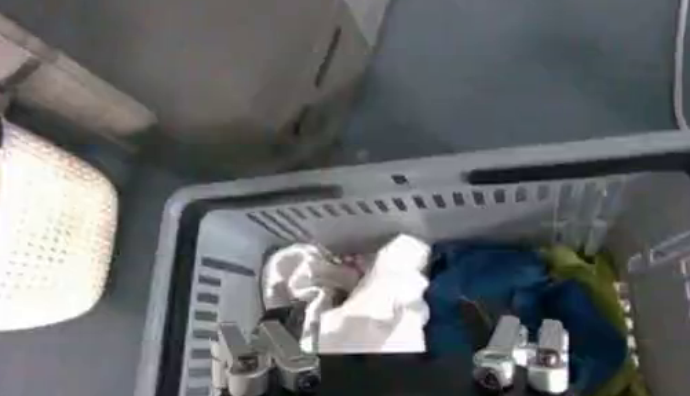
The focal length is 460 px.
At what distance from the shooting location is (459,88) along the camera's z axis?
48.1cm

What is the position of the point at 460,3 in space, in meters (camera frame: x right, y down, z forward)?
(0.131, -0.219, 0.510)

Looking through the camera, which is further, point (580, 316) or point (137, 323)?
point (137, 323)

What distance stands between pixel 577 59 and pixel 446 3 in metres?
0.160

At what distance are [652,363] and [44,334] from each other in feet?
2.089

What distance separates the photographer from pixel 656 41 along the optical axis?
0.420 m

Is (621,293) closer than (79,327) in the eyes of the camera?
Yes

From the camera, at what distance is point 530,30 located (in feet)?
1.542

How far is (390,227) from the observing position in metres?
0.371

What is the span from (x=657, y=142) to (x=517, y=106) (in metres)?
0.213

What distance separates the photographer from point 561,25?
1.509ft

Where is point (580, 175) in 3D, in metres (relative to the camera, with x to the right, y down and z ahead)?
(0.144, -0.014, 0.271)

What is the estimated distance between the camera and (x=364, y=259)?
42.2cm

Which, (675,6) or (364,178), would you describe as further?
(675,6)

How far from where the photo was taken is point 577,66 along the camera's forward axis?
441 mm

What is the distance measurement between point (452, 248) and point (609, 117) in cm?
19.8

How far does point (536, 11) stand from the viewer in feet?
1.556

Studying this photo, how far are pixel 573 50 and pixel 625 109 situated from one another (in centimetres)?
8.1

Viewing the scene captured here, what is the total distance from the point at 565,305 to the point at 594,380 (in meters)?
0.056

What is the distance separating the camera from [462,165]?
0.285 m

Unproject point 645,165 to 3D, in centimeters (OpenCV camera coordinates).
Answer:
(17.5, -1.9, 25.5)
